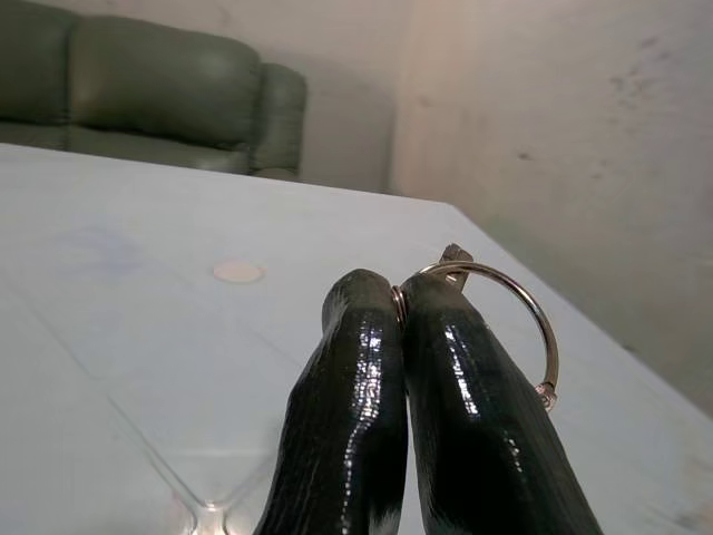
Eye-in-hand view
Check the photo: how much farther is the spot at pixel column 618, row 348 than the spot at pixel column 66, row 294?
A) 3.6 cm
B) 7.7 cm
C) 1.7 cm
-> B
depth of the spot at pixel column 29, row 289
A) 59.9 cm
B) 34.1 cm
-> B
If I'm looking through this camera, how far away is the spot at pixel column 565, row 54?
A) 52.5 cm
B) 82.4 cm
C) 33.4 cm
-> B
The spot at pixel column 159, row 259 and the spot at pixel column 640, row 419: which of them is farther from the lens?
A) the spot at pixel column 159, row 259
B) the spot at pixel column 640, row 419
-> A
